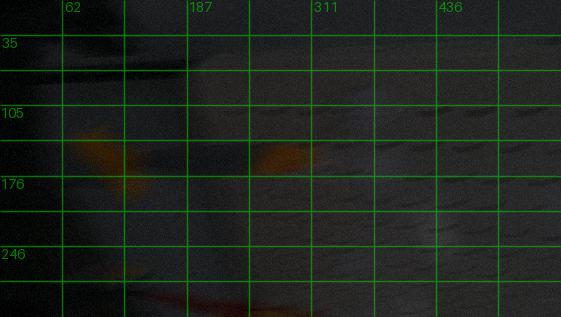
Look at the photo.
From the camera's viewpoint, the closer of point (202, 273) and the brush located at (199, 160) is the brush located at (199, 160).
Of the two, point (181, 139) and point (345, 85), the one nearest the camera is point (345, 85).
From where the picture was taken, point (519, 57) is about seven inches away.
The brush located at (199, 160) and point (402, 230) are eight inches apart.
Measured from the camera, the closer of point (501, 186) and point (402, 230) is point (501, 186).
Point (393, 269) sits twelve inches from the camera.
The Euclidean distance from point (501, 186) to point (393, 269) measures five inches.
